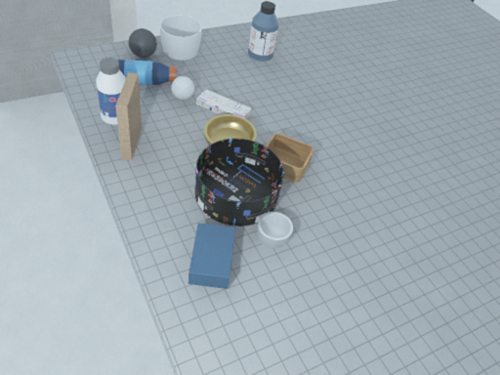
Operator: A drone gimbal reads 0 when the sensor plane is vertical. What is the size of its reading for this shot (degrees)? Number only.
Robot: 48
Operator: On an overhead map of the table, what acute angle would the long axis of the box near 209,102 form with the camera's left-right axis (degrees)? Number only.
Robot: 27
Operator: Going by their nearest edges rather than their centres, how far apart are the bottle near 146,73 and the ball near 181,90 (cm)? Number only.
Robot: 0.8
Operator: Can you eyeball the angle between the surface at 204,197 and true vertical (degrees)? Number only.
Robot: 0
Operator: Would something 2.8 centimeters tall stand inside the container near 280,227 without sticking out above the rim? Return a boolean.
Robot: False
